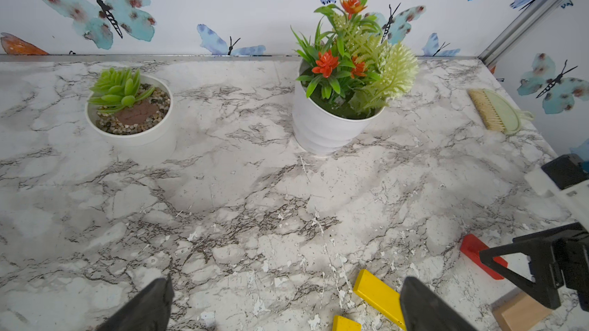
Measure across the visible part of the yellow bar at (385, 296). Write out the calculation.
Real span ≈ 3.2 cm
Opposite edges: (376, 309), (392, 288)
Span in pixels = √((392 - 376)² + (309 - 288)²) = 26 px
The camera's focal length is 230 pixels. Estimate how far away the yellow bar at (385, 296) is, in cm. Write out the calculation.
Depth = focal length × real span / span in pixels = 230 × 3.2 / 26 = 28.3 cm
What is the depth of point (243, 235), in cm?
31.6
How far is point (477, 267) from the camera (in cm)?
35.7
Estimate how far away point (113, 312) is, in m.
0.25
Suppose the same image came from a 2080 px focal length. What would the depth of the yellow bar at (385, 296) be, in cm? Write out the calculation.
Depth = focal length × real span / span in pixels = 2080 × 3.2 / 26 = 256.0 cm
